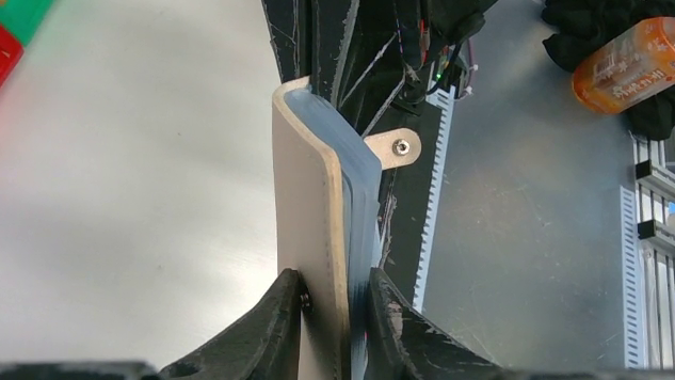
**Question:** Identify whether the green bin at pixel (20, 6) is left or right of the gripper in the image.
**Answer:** left

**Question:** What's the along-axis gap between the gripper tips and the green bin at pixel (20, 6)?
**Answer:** roughly 0.301 metres

